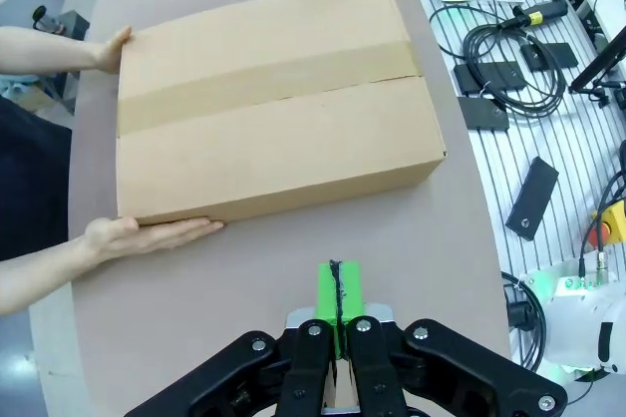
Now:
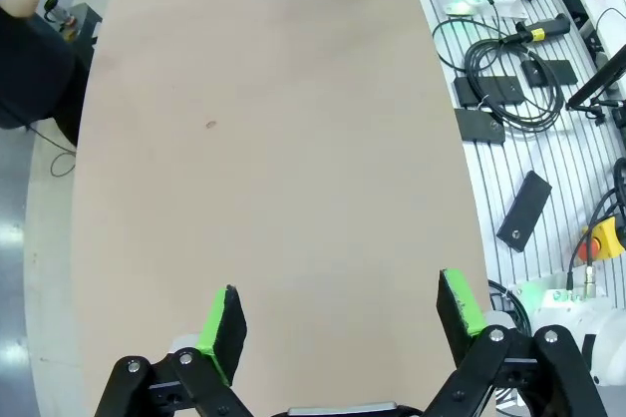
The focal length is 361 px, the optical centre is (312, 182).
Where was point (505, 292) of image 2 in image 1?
[517, 283]
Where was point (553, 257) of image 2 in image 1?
[564, 244]
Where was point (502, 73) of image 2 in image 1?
[502, 58]
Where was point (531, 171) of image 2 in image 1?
[537, 157]
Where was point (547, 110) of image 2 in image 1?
[550, 94]
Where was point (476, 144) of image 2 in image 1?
[480, 132]
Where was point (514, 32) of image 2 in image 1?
[512, 16]
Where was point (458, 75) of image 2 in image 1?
[457, 62]
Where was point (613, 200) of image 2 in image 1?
[620, 182]
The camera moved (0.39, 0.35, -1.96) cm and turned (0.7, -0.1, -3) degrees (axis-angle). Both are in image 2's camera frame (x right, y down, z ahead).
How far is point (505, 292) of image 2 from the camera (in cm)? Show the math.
In image 1: (517, 283)
Lens distortion: too large to triangulate
Estimated depth ≈ 53.9 cm
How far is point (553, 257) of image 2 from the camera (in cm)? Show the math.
In image 1: (564, 244)
Lens distortion: too large to triangulate
Estimated depth ≈ 57.0 cm
